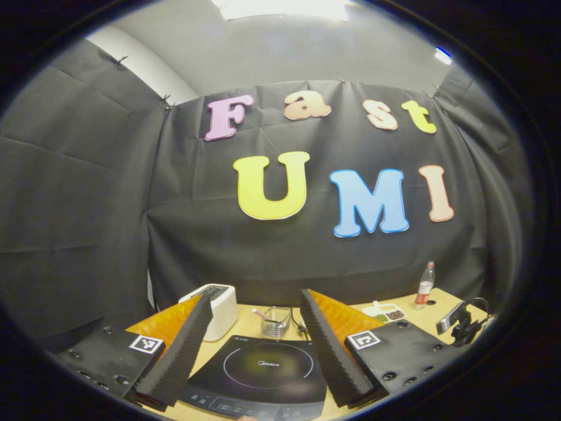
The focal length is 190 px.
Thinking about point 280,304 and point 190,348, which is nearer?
point 190,348

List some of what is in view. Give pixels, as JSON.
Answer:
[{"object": "cooktop", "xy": [258, 368]}, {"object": "webcam", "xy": [460, 324]}]

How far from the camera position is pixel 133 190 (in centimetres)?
73.2

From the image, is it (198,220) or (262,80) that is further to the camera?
(262,80)

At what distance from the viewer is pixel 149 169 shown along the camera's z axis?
86.1 centimetres

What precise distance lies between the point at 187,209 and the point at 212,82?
8.594 ft

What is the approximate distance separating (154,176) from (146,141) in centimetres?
27.1

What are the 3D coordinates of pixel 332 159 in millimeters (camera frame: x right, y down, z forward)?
(254, -275, 845)

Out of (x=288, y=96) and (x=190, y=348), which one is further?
(x=288, y=96)

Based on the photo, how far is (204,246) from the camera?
0.826m

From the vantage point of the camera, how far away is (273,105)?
94.9cm

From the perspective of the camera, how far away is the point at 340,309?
0.366 ft

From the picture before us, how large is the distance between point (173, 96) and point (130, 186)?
1945 mm

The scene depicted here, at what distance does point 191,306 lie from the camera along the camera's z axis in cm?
11.0

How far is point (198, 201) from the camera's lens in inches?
33.70

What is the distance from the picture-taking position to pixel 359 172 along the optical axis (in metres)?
0.823

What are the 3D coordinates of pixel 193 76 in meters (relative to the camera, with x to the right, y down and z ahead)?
(-1.171, -2.332, 1.888)

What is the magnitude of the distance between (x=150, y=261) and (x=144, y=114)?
105.7cm
